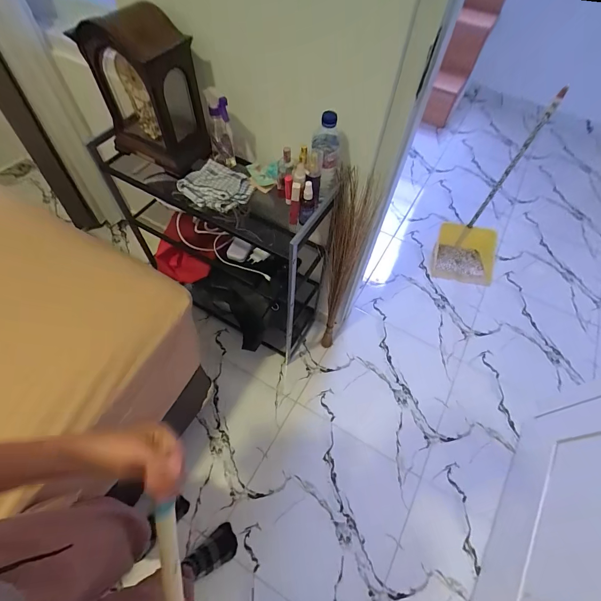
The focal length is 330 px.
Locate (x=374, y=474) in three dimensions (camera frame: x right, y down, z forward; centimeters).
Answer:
(25.3, 59.6, 111.6)

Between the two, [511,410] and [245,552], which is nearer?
[245,552]

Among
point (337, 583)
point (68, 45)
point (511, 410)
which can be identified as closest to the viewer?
point (68, 45)

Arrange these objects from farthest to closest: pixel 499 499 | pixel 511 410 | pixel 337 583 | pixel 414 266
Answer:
pixel 414 266 → pixel 511 410 → pixel 499 499 → pixel 337 583

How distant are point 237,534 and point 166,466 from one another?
886 millimetres

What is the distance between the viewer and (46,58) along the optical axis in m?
0.964

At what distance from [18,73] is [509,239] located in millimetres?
2124

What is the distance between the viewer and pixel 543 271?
159.2cm

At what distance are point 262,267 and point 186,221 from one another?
0.281 meters

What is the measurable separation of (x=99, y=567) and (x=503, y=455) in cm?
121.9

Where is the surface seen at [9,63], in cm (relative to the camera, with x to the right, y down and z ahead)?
(-90.5, -73.6, 101.5)

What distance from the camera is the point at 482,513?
106.7cm

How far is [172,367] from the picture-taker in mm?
890

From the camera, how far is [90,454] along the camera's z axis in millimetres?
324

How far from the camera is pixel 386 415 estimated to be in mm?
1219

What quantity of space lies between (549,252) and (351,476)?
4.853 ft

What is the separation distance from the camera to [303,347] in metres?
1.346

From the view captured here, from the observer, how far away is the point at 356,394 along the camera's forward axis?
1.254 metres

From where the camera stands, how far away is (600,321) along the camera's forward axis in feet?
4.787

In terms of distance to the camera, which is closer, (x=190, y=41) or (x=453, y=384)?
(x=190, y=41)

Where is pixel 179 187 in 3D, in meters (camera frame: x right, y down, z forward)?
(-0.298, -0.278, 0.804)

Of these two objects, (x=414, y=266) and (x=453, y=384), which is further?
(x=414, y=266)

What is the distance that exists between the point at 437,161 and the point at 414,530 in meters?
1.921
